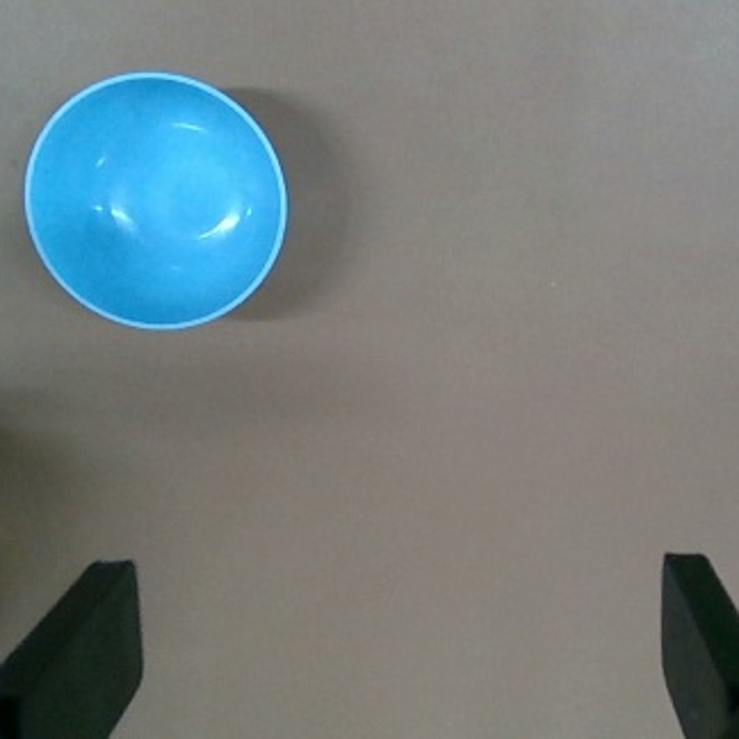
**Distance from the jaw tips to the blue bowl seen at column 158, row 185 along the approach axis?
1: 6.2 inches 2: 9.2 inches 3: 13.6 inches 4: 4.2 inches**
3

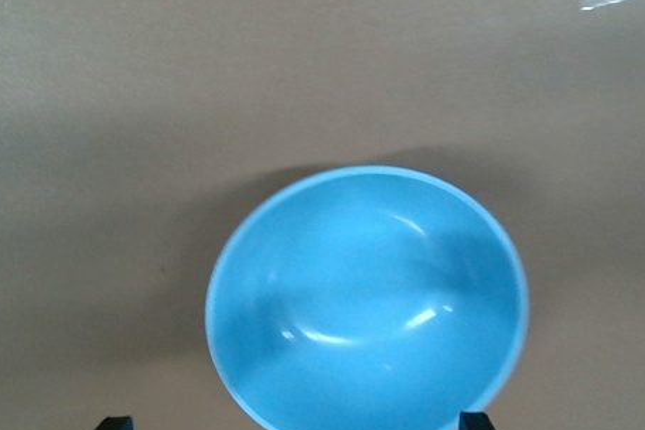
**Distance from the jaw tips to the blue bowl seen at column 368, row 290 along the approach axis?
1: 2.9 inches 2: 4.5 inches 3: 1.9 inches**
2

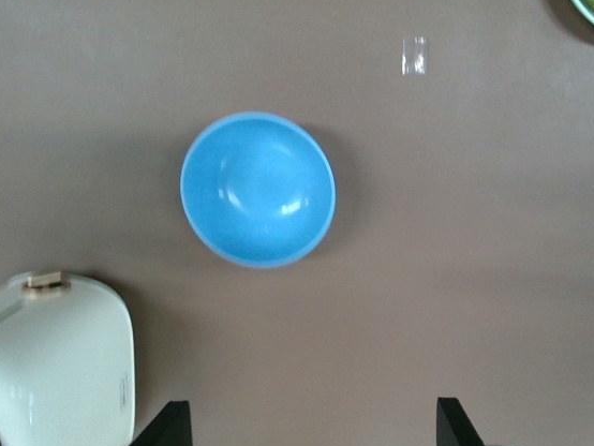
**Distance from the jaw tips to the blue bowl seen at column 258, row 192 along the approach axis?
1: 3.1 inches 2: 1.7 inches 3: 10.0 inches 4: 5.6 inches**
3

